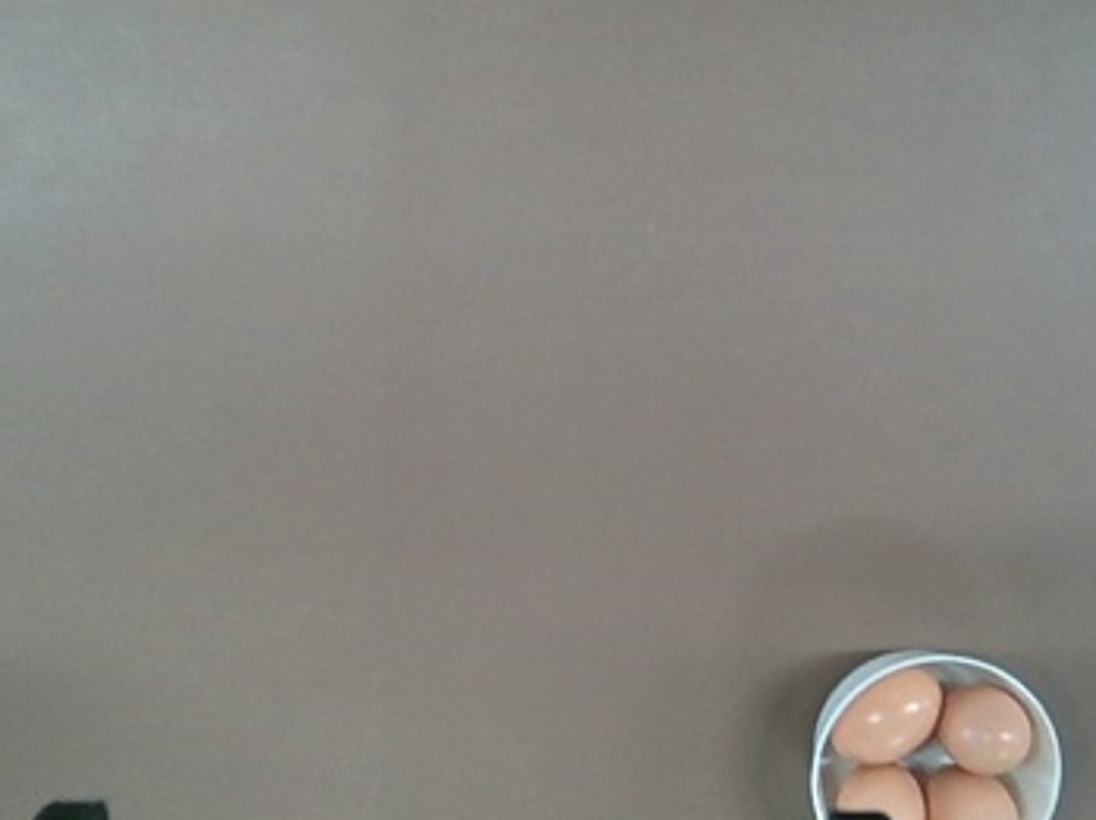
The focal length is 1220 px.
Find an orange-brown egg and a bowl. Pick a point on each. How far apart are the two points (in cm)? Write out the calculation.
Orange-brown egg: pixel (877, 790), depth ≈ 57.5 cm
Bowl: pixel (1037, 780), depth ≈ 58.6 cm
Offset across the image ≈ 8.1 cm
Depth offset = 58.6 − 57.5 = 1.1 cm
Straight-line distance = √(offset across the image² + depth offset²) = √(8.1² + 1.1²) = 8.2 cm
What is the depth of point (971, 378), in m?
0.598
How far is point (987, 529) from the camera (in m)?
0.606
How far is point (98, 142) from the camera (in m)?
0.579
